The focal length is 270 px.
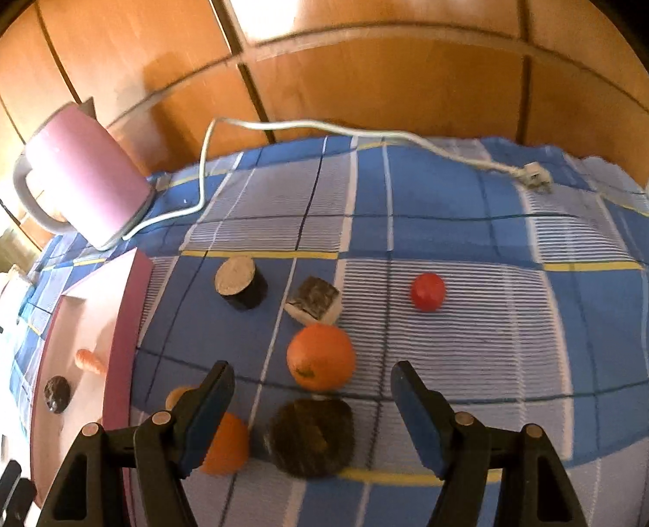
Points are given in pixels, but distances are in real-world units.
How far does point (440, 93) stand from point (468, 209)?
19.3 centimetres

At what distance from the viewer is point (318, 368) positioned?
0.130 m

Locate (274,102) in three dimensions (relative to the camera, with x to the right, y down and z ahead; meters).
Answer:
(-0.069, -0.238, 0.336)

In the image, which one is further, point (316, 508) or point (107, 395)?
point (107, 395)

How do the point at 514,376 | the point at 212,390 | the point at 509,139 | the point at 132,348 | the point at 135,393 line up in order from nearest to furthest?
the point at 212,390, the point at 514,376, the point at 135,393, the point at 132,348, the point at 509,139

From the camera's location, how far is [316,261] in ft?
0.707

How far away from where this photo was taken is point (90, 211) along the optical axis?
0.892 ft

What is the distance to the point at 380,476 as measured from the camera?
10.8 cm

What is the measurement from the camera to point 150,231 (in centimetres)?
30.1

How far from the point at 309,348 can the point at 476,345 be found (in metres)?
0.108

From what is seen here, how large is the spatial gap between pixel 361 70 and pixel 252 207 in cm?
23.1

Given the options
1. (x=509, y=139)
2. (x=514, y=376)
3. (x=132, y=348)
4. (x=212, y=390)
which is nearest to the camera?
(x=212, y=390)

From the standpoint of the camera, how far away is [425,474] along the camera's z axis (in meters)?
0.103

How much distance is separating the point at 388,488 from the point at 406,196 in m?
0.235

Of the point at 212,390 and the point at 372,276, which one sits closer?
the point at 212,390

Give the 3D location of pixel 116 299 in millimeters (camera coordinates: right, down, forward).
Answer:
(-236, 34, 233)

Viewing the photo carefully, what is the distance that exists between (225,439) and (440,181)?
26.6cm

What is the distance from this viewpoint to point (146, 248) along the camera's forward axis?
0.914 ft

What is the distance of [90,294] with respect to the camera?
0.252 meters

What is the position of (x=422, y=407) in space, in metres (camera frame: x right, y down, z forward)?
(0.033, 0.046, 0.075)

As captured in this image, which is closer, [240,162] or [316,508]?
[316,508]

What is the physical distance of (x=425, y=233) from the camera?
212 millimetres

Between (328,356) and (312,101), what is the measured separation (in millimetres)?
340
